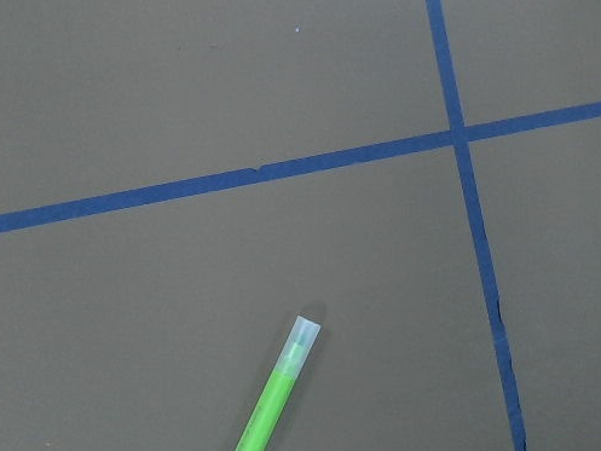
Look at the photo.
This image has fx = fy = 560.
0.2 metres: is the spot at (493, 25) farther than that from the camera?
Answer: Yes
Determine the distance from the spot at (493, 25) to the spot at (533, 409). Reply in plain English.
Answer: I get 0.259 metres.
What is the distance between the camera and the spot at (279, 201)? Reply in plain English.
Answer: Roughly 0.350 metres.
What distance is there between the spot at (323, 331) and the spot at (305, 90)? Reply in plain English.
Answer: That's roughly 0.152 metres.
